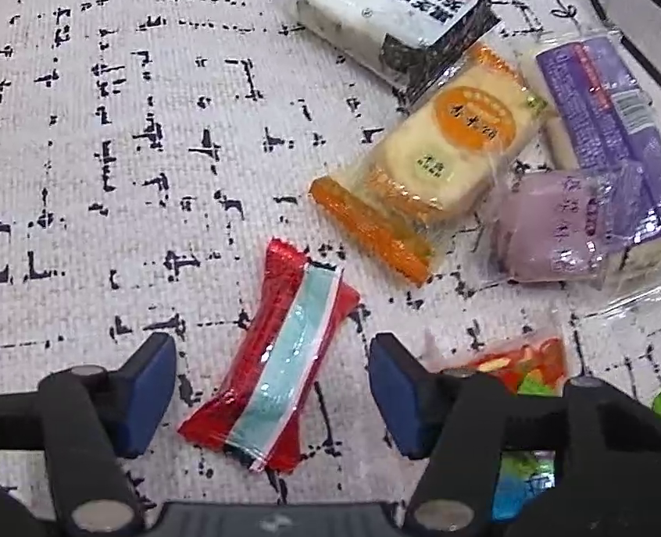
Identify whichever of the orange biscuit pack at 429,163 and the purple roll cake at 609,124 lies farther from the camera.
the purple roll cake
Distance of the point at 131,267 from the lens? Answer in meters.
about 0.174 m
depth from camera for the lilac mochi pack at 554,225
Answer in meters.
about 0.189 m
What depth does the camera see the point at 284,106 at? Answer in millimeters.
about 217 mm
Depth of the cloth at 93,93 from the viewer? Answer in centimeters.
about 20.0 cm
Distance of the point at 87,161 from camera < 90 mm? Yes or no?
no
